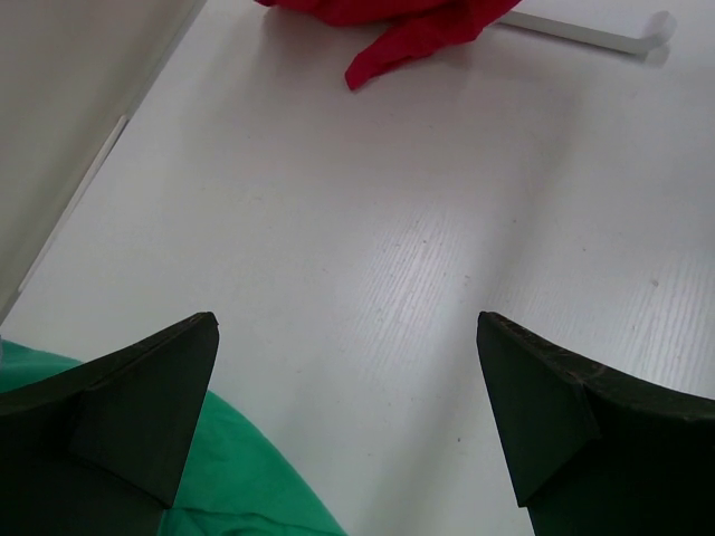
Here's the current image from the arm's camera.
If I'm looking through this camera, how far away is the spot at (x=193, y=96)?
The spot at (x=193, y=96) sits about 51.4 centimetres away.
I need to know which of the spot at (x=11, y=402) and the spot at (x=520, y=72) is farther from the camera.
Looks like the spot at (x=520, y=72).
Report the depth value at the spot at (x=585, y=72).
Maybe 42.7 centimetres.
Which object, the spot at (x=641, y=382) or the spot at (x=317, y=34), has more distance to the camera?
That's the spot at (x=317, y=34).
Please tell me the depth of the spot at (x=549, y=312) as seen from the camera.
Depth: 36.7 centimetres.
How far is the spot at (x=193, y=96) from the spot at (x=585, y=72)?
About 42.9 centimetres apart.
